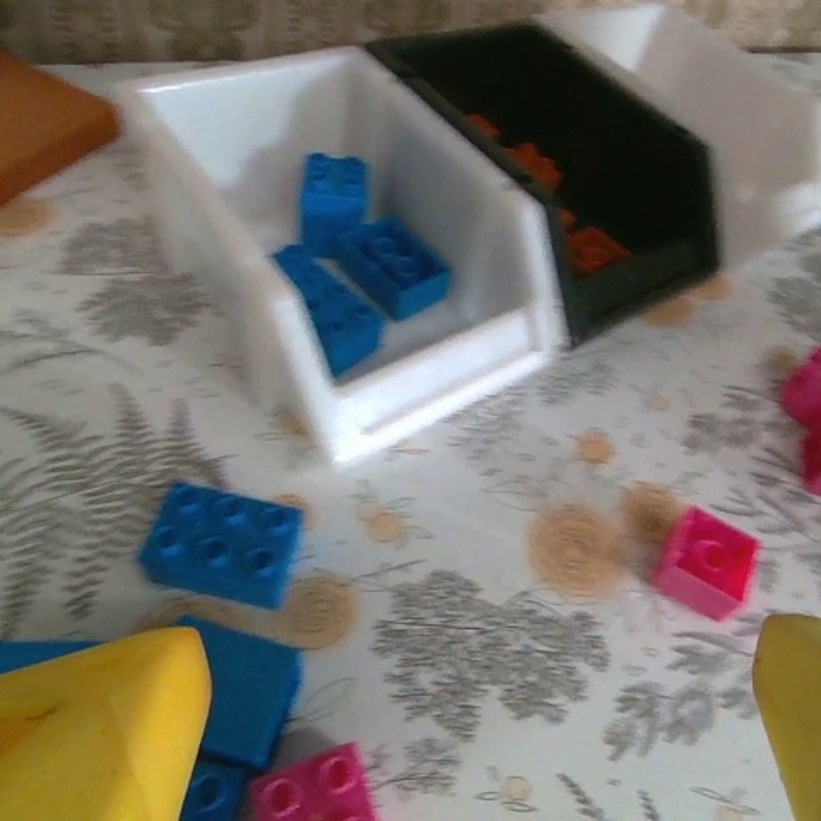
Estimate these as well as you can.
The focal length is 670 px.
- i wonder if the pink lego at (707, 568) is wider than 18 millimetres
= Yes
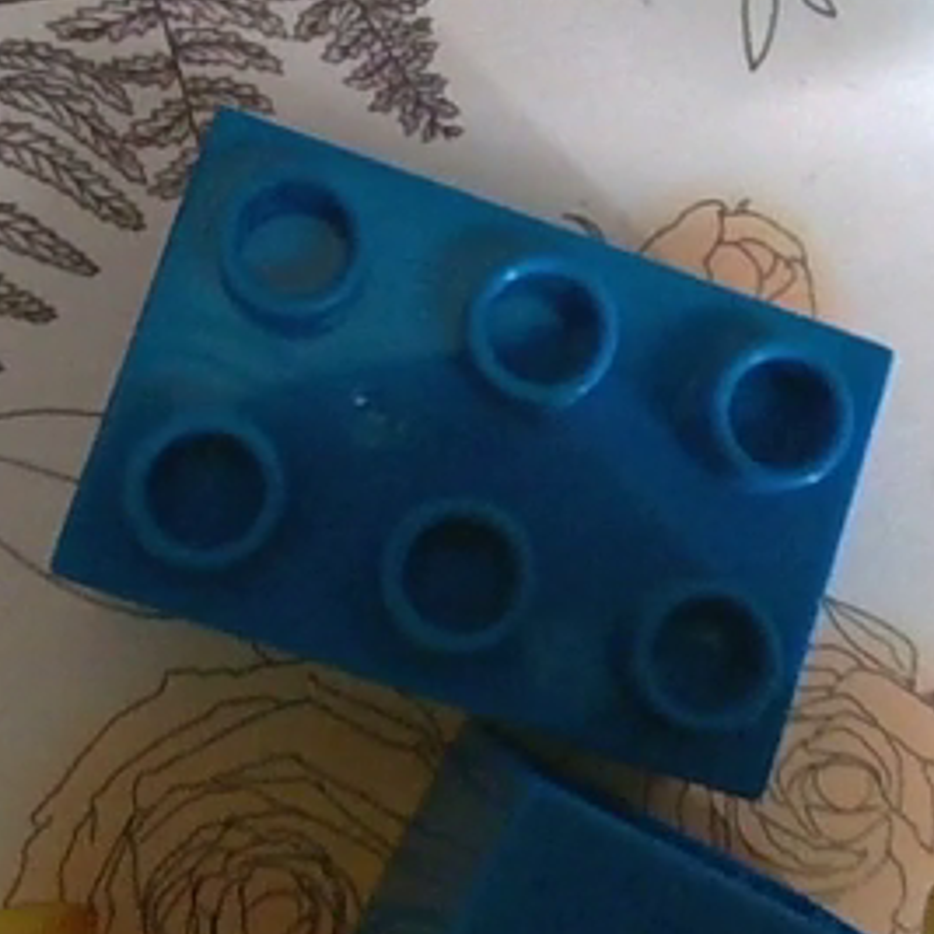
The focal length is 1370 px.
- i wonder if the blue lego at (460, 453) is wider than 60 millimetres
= No
